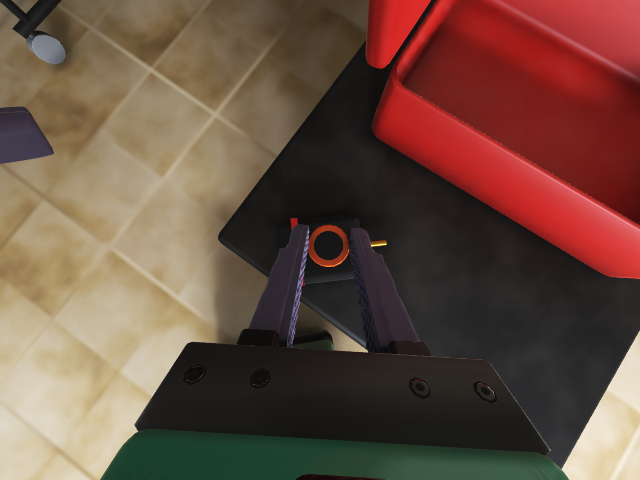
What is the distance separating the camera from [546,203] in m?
0.18

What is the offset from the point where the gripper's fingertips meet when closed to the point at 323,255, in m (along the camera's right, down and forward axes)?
(-0.004, 0.014, 0.000)

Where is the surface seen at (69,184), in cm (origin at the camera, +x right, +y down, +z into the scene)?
(-89.7, -19.9, 81.1)

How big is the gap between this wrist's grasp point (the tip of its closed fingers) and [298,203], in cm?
7.2

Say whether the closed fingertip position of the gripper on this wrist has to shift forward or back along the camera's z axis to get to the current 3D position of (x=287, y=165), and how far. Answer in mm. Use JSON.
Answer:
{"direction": "forward", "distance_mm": 61}

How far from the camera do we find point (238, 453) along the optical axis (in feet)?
0.13

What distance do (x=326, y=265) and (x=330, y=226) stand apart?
0.03 m

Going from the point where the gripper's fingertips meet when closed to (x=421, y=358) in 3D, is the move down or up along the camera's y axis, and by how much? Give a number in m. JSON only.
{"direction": "down", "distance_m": 0.034}

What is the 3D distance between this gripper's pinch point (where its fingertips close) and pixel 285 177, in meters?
0.09

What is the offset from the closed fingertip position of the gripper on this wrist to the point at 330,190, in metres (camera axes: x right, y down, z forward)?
(0.004, -0.047, 0.059)

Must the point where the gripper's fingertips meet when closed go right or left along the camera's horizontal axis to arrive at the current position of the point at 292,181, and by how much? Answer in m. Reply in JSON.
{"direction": "left", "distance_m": 0.034}

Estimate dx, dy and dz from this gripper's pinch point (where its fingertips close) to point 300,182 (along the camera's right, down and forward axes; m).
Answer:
(-0.026, -0.055, 0.059)

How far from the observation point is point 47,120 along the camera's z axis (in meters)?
0.83

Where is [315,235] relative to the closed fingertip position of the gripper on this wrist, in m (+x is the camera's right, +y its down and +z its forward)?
(-0.010, -0.001, 0.002)

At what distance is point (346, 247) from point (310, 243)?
27 millimetres

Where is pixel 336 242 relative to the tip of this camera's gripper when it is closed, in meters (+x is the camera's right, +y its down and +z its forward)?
(0.005, 0.004, 0.001)

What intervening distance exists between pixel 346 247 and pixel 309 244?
2.8 centimetres

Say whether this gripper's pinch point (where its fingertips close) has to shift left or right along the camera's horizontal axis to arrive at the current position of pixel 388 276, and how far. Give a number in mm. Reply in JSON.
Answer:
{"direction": "right", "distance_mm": 26}

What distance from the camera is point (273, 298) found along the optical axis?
91 millimetres

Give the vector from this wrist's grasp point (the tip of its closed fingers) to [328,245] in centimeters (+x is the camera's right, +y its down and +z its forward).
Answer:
(0.0, 0.7, 0.1)
